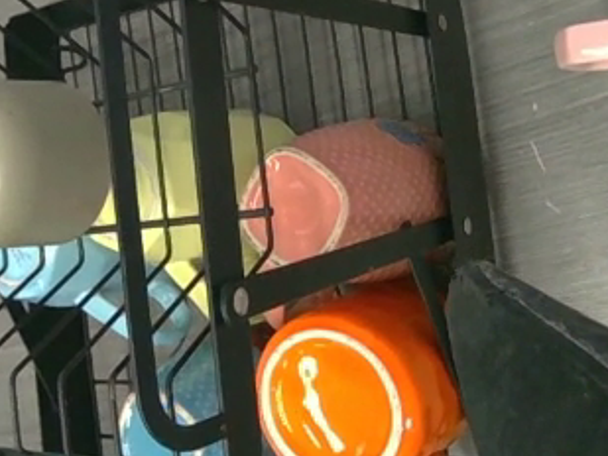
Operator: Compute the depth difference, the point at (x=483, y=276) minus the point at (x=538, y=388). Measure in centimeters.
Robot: Roughly 2.2 cm.
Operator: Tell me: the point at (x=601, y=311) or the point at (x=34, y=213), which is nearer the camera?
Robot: The point at (x=34, y=213).
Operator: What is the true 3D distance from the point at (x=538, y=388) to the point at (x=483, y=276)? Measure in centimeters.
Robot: Roughly 2.6 cm.
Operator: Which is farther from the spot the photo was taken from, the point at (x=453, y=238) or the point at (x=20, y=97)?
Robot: The point at (x=453, y=238).
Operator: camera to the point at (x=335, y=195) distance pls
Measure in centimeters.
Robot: Roughly 35.0 cm.
